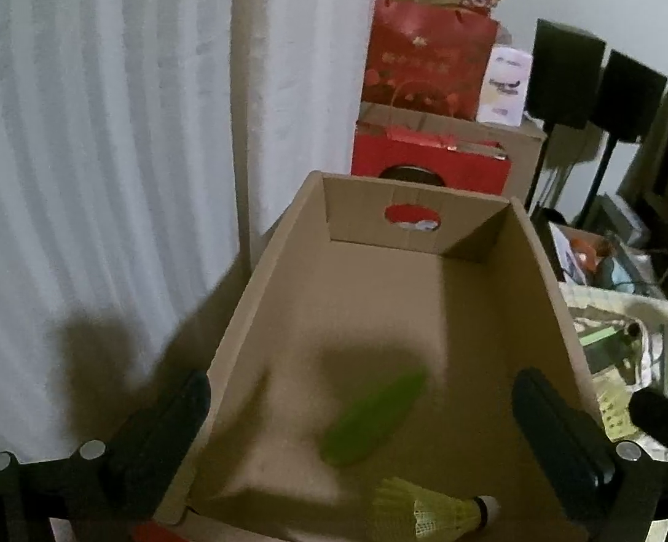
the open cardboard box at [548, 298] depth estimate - 259 millimeters.
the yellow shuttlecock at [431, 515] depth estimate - 172 millimeters.
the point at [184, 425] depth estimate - 90 millimeters.
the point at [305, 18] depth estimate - 260 millimeters.
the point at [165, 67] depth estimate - 223 millimeters.
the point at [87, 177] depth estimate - 237 millimeters.
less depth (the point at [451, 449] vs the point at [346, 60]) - The point at [451, 449].
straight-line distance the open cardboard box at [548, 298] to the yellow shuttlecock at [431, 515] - 183 millimeters.
